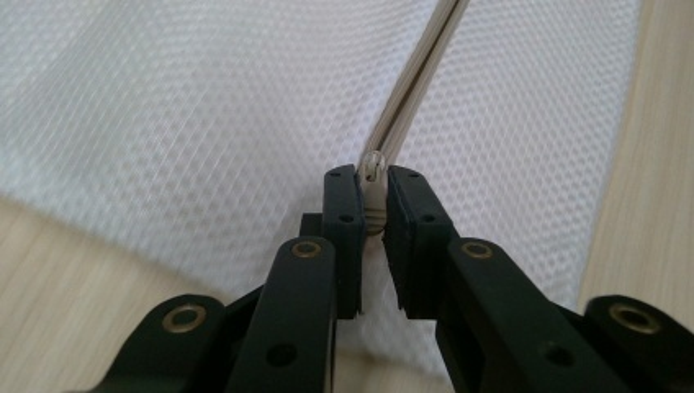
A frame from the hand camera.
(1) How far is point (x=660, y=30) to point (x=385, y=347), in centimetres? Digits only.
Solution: 19.3
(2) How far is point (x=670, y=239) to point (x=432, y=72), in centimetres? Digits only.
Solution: 11.2
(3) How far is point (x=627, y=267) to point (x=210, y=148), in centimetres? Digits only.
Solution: 15.6
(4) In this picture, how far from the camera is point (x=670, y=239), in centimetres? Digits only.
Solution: 13.5
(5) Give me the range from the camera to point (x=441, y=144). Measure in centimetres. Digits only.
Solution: 13.1
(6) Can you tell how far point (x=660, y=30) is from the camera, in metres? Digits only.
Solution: 0.166
